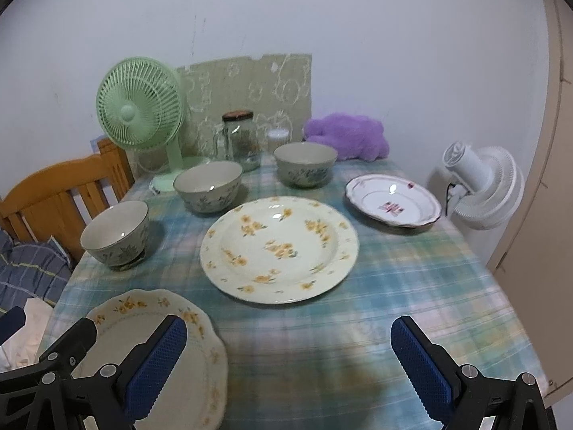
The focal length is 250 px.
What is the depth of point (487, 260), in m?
1.054
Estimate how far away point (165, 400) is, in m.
0.182
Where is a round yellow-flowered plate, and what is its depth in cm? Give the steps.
Location: (280, 250)
Edge pixels: (200, 250), (358, 250)
Apparent size = 358 − 200 = 158 px
True size ≈ 20.1 cm
Depth = focal length × true size ÷ apparent size = 250 × 20.1 ÷ 158 = 31.8 cm
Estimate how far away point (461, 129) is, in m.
0.618
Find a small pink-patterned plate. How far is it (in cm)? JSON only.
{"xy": [394, 205], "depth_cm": 42.0}
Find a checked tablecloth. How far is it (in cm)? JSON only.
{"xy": [390, 294], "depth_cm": 28.2}
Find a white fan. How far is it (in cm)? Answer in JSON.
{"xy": [482, 185], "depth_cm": 53.5}
